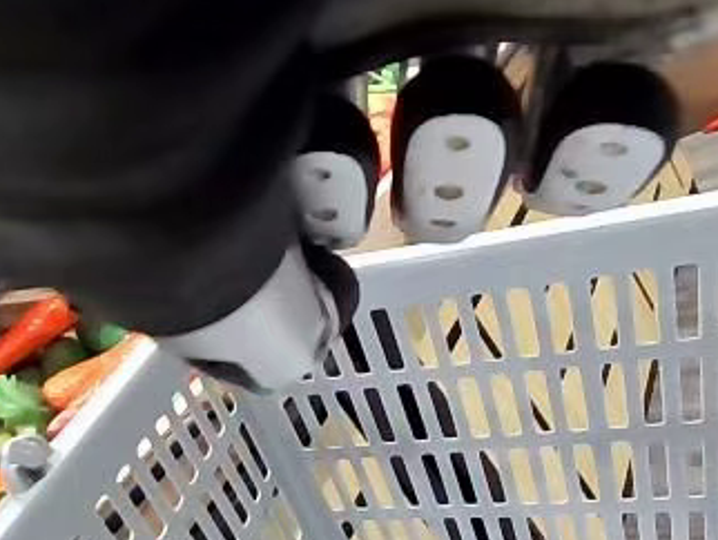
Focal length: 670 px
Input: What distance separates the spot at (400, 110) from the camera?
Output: Looks like 9 cm.
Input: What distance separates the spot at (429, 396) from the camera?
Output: Looks like 32 cm.
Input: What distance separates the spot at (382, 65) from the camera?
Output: Looks like 8 cm.
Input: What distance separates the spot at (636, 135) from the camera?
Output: Looks like 8 cm.
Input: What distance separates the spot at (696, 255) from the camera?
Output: Looks like 27 cm.
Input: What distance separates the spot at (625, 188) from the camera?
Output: Looks like 10 cm.
